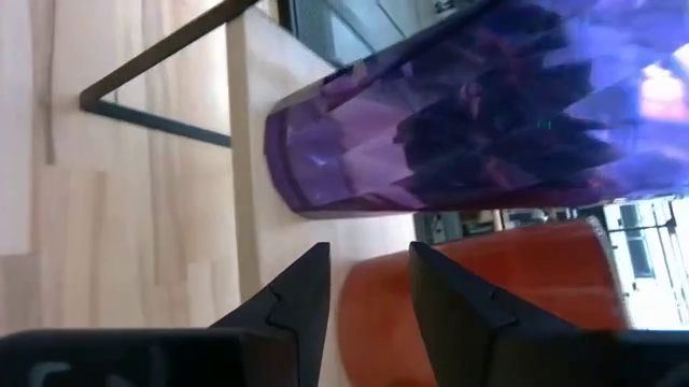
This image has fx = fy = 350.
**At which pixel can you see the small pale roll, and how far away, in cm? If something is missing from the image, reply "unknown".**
unknown

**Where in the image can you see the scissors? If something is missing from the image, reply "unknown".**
unknown

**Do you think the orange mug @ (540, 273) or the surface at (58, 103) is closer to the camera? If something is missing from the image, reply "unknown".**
orange mug @ (540, 273)

